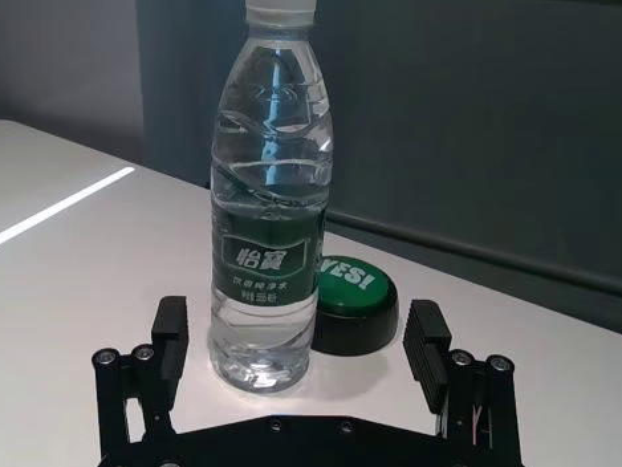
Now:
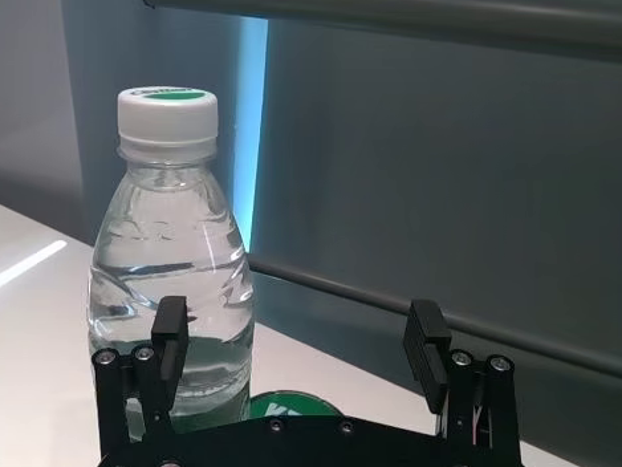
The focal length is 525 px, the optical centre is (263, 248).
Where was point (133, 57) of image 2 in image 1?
[185, 13]
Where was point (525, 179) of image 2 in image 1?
[536, 127]
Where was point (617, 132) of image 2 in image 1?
[620, 79]
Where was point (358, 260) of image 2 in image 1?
[381, 209]
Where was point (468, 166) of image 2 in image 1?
[484, 116]
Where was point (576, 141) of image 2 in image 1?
[583, 89]
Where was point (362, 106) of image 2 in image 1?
[386, 63]
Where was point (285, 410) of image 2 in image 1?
[335, 264]
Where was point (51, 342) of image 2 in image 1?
[135, 236]
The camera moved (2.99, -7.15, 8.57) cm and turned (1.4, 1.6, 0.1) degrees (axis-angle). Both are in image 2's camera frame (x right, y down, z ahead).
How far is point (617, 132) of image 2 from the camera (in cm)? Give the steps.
Match in image 1: (620, 79)
Lens distortion: small
Without the rotation = (620, 79) rotated by (-1.4, -1.6, -0.1) degrees = (596, 95)
Disparity in y = 95 - 132 = -37 px
Pixels from centre = 95 - 248 = -153 px
Depth = (focal length · move down - pixels from centre · move ahead) / disparity = (525 · (-7.15) - (-153) · 8.57) / (-37) = (-3753.75 - (-1311.21)) / (-37) = -2442.54 / (-37) = 66.0 cm
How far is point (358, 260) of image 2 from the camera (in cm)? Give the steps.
Match in image 1: (381, 209)
Lens distortion: small
Without the rotation = (381, 209) rotated by (-1.4, -1.6, -0.1) degrees = (365, 222)
Disparity in y = 222 - 260 = -38 px
Pixels from centre = 222 - 248 = -26 px
Depth = (focal length · move down - pixels from centre · move ahead) / disparity = (525 · (-7.15) - (-26) · 8.57) / (-38) = (-3753.75 - (-222.82)) / (-38) = -3530.93 / (-38) = 92.9 cm
